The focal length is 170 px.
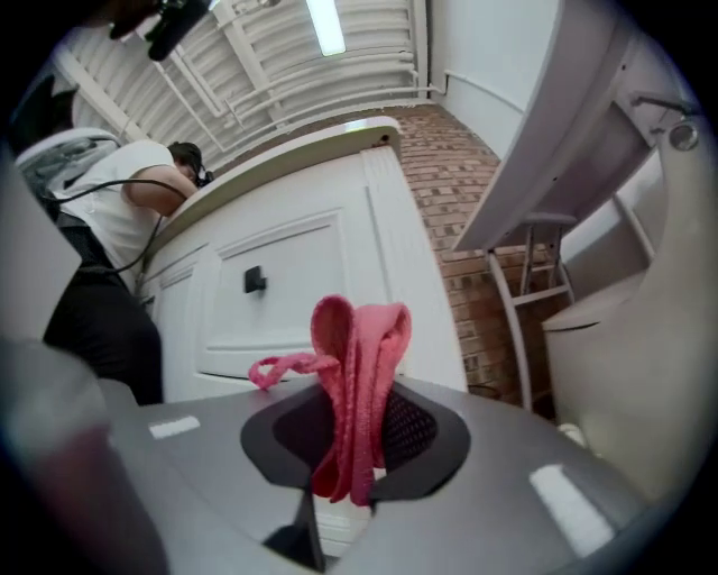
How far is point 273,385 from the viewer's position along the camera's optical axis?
71mm

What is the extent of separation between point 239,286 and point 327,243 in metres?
0.134

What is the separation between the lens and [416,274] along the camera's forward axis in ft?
0.509

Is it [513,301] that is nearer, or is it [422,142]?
[513,301]

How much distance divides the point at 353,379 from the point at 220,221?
1.185ft

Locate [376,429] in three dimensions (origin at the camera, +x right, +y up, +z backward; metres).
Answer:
(0.008, -0.076, -0.075)

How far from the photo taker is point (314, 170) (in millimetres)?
238

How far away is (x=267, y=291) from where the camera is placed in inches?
7.35

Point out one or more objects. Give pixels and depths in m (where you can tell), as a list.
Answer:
- pale counter (292, 153): 0.220 m
- brick wall (449, 167): 0.812 m
- ceiling strip light (327, 24)

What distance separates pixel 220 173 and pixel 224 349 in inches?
91.49

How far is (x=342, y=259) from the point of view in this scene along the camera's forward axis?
6.93 inches

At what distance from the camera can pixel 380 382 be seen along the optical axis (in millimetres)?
79

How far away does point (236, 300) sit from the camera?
0.635 feet

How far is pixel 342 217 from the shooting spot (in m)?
0.193

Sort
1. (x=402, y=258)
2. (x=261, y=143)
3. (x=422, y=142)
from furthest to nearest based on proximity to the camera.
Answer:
(x=261, y=143) > (x=422, y=142) > (x=402, y=258)

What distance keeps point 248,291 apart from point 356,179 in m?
0.201

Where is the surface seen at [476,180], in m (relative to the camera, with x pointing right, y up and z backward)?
(0.655, 0.606, -0.758)

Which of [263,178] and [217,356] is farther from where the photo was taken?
[263,178]
